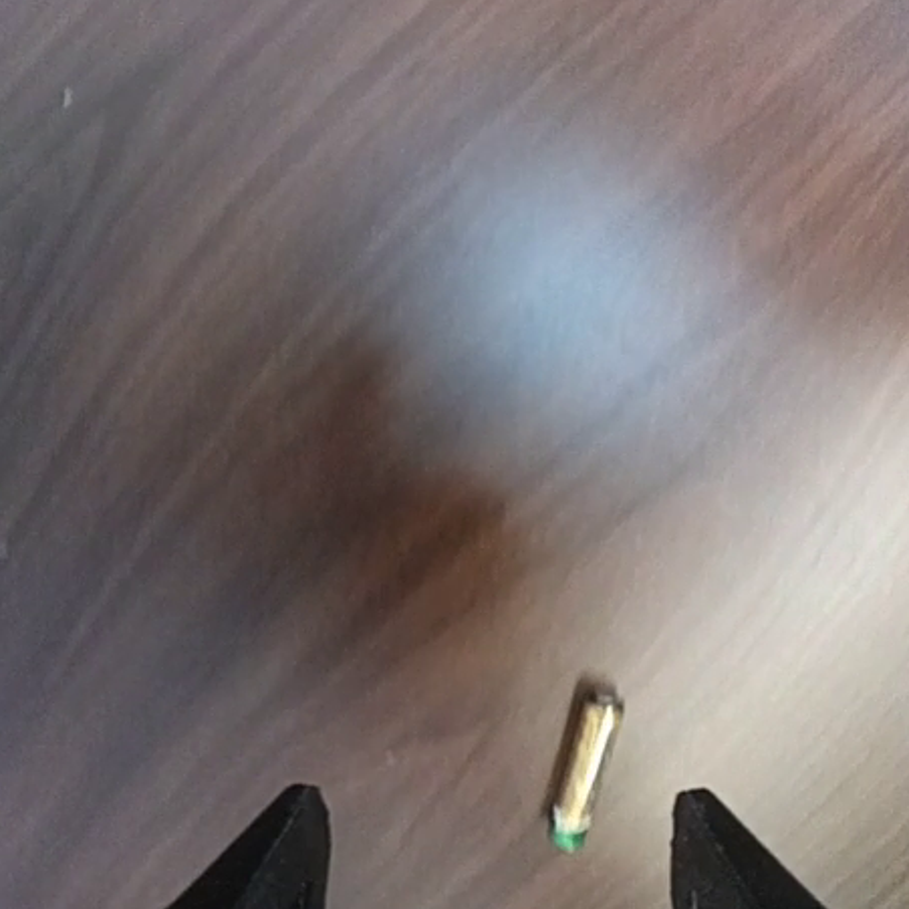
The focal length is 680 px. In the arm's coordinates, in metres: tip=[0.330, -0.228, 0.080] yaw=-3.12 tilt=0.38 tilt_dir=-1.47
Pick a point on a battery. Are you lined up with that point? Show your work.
Battery: at (601, 708)
Spot straight below the gripper: (506, 671)
Error right in the image ≈ 0.025 m
Error up in the image ≈ -0.011 m
Image right, in the arm's axes = (cos(yaw), sin(yaw)) = (cos(-3.12), sin(-3.12)) = (-1.000, -0.022)
Image up, in the arm's axes = (-sin(yaw), cos(yaw)) = (0.022, -1.000)
Move = error right · image right + error up · image up = 0.025 · (-1.000, -0.022) + (-0.011) · (0.022, -1.000) = (-0.025, 0.010) m
New position = tip + move = (0.330, -0.228) + (-0.025, 0.010) = (0.305, -0.218) m
Length of the move = √((-0.025)² + 0.010²) = 0.027 m
Lined up (within 0.02 m)? 0.027 ≥ 0.02, so no
